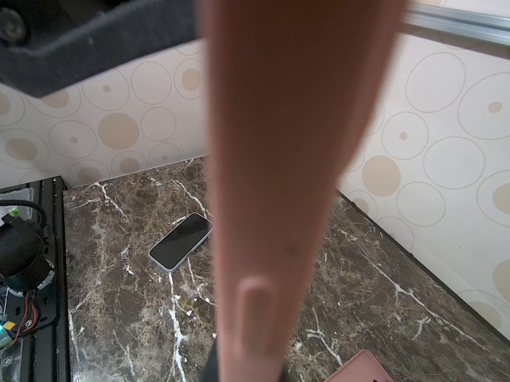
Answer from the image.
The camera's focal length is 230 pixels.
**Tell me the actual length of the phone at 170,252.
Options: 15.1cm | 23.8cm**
15.1cm

